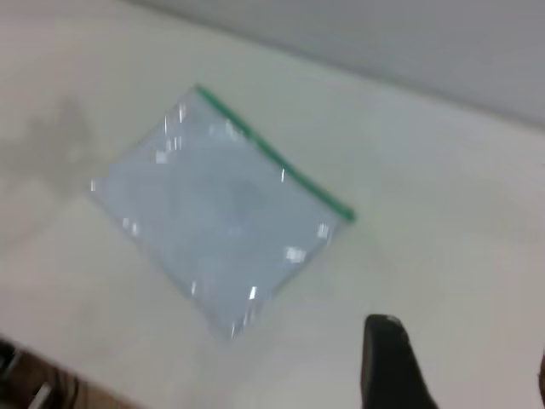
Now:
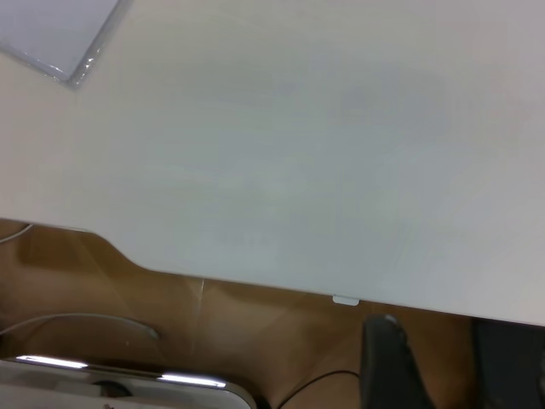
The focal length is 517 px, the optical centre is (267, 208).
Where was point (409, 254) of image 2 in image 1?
out of view
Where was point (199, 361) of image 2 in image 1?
out of view
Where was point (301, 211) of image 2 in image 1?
out of view
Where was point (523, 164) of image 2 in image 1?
out of view
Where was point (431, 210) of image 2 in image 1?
out of view
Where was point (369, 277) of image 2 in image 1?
out of view
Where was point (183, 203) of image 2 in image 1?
out of view
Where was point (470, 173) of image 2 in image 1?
out of view
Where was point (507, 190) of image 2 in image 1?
out of view
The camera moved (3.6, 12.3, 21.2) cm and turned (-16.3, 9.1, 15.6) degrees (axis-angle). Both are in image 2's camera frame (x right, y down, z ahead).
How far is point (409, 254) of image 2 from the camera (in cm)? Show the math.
Match in image 1: out of view, so can't triangulate
Depth ~ 42.3 cm
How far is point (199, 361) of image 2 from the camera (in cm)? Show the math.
Match in image 1: out of view, so can't triangulate
Depth ~ 63.1 cm
